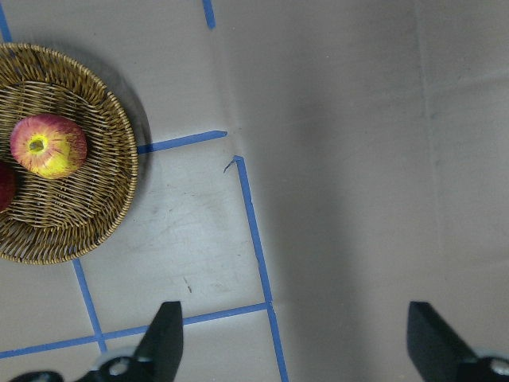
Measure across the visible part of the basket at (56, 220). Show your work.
Real size ≈ 23.2 cm
Edges: (68, 57), (68, 259)
Size in the image = 259 - 57 = 202 px
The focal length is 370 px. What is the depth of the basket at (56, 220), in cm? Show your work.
Depth = focal length * real size / size in the image = 370 * 23.2 / 202 = 42.5 cm
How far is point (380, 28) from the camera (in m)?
0.43
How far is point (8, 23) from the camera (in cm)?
42.0
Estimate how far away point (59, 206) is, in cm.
46.4
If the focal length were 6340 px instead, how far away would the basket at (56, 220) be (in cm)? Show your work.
Depth = focal length * real size / size in the image = 6340 * 23.2 / 202 = 728.2 cm
